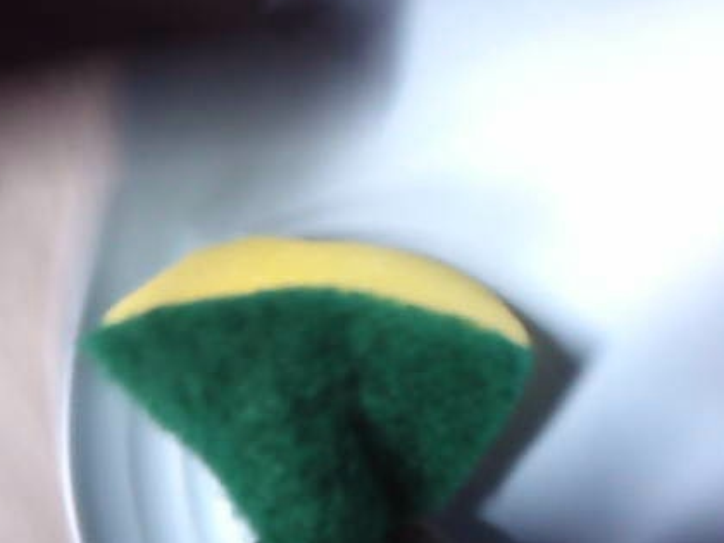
- Could you tell me whether the cloth would fit into a gap 0.9 inches wide?
A) No B) Yes
- A
- Let me know the depth of the cloth.
A) 7.8 inches B) 1.9 inches C) 3.9 inches
- C
